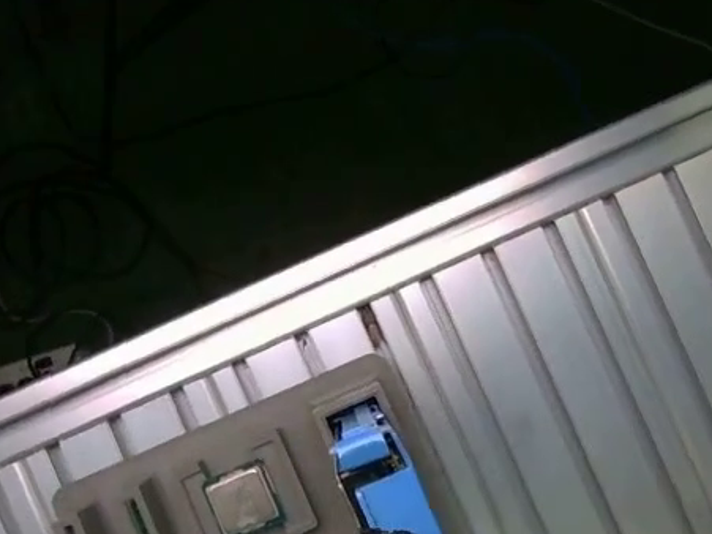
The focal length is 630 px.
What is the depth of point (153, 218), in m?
1.20
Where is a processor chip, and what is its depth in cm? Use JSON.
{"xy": [239, 496], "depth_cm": 34.1}
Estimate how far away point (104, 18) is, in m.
1.20
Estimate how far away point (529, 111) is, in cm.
121.7
